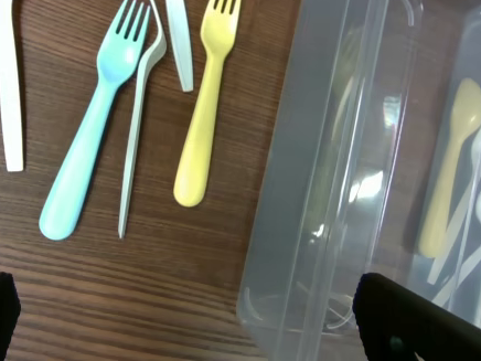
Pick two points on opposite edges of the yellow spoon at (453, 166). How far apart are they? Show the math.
Physical size ~ 15.9 cm
Endpoints: (431, 257), (475, 83)
Size in pixels = sqrt((475 - 431)**2 + (257 - 83)**2) = 179 px
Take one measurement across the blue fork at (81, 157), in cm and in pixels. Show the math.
Physical size ~ 15.3 cm
Endpoints: (53, 239), (133, 15)
Size in pixels = sqrt((133 - 53)**2 + (239 - 15)**2) = 238 px
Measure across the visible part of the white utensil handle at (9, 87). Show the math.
Physical size ~ 10.2 cm
Endpoints: (3, 2), (15, 171)
Size in pixels = sqrt((15 - 3)**2 + (171 - 2)**2) = 169 px
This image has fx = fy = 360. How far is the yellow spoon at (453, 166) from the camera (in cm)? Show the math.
Depth = focal length * physical size / size in pixels = 360 * 15.9 / 179 = 32.0 cm
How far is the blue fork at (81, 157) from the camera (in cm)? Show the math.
Depth = focal length * physical size / size in pixels = 360 * 15.3 / 238 = 23.1 cm
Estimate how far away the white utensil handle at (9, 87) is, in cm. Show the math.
Depth = focal length * physical size / size in pixels = 360 * 10.2 / 169 = 21.7 cm
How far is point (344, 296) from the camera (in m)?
0.286
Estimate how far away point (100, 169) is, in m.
0.234
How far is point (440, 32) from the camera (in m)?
0.307
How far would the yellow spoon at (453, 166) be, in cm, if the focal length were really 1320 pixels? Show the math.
Depth = focal length * physical size / size in pixels = 1320 * 15.9 / 179 = 117.3 cm
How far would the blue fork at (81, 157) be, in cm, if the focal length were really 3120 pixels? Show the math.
Depth = focal length * physical size / size in pixels = 3120 * 15.3 / 238 = 200.6 cm
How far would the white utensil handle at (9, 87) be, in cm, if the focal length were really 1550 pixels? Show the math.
Depth = focal length * physical size / size in pixels = 1550 * 10.2 / 169 = 93.6 cm
